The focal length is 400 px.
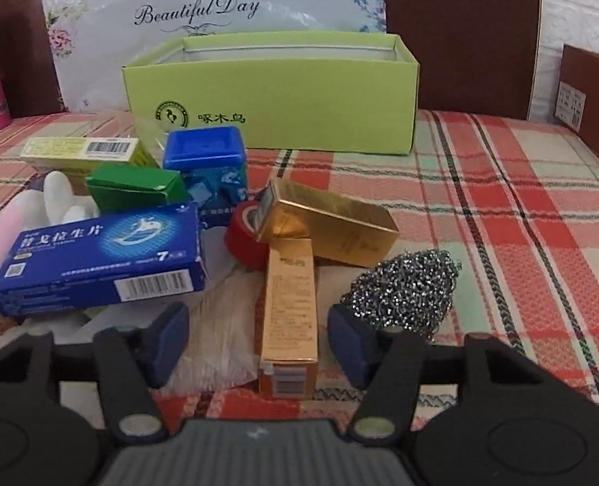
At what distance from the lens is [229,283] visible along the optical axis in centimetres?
22.5

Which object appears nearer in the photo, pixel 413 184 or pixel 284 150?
pixel 413 184

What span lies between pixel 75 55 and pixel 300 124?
0.386 meters

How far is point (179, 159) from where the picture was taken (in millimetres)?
238

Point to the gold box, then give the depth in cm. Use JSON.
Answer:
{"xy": [331, 220], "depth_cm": 21.8}

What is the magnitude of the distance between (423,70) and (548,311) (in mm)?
352

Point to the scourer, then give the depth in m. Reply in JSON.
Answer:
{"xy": [404, 290], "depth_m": 0.179}

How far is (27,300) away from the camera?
15.6cm

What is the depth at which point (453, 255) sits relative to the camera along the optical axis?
0.824 ft

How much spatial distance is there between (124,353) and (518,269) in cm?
24.2

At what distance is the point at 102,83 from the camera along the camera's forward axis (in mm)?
500

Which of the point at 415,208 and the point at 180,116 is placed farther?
the point at 180,116

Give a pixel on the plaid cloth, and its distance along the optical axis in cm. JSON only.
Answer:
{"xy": [525, 210], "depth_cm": 29.1}

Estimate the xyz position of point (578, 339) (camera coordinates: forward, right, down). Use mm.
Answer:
(188, 166, 59)

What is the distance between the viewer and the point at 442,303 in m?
0.178

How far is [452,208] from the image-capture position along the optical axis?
295 mm

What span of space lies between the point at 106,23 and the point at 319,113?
350mm

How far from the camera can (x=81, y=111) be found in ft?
1.729

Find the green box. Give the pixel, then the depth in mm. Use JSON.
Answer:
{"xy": [283, 102], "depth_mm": 339}

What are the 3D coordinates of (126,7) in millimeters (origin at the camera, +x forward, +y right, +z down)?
(428, -225, -313)

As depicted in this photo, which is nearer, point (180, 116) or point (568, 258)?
point (568, 258)
